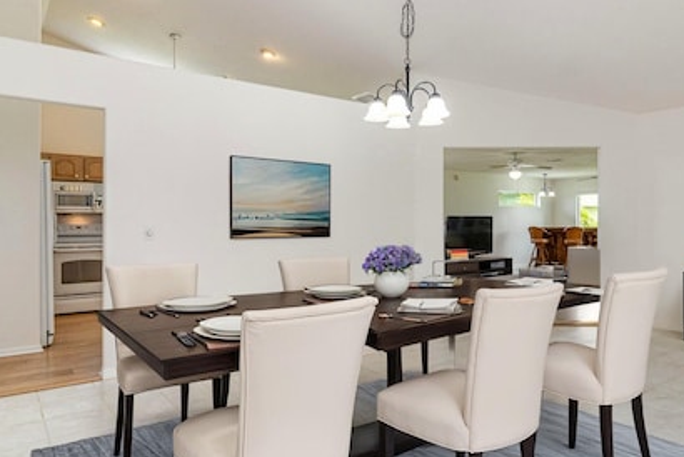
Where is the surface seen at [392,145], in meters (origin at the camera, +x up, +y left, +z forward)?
(0.87, -0.55, 5.58)

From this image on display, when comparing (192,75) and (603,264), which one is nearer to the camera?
(192,75)

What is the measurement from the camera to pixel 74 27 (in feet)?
21.6

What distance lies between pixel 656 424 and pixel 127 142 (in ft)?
13.1

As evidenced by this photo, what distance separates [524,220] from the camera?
12959 millimetres

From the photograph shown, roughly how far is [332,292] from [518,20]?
2.74m

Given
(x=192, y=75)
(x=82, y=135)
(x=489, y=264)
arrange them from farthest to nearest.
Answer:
(x=489, y=264)
(x=82, y=135)
(x=192, y=75)

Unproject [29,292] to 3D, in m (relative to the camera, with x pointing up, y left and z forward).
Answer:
(-0.55, 2.67, 4.80)

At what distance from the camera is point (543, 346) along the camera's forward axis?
6.14 feet

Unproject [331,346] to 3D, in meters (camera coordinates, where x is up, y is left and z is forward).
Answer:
(-0.33, 0.03, 1.48)

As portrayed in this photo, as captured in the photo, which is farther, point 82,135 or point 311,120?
point 82,135

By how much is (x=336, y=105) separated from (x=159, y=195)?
1914 millimetres

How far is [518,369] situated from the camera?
180cm

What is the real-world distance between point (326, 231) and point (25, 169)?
262 centimetres

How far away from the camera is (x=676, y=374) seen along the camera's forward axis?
12.3 feet

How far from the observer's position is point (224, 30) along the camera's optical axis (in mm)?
5448

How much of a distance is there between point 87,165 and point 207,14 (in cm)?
282

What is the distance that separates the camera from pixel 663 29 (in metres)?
3.63

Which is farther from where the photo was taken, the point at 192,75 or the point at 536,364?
the point at 192,75

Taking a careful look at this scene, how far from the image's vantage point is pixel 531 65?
4710mm

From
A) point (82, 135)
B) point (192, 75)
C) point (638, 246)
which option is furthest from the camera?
point (82, 135)

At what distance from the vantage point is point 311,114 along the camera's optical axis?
504 cm

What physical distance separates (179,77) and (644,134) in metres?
4.66
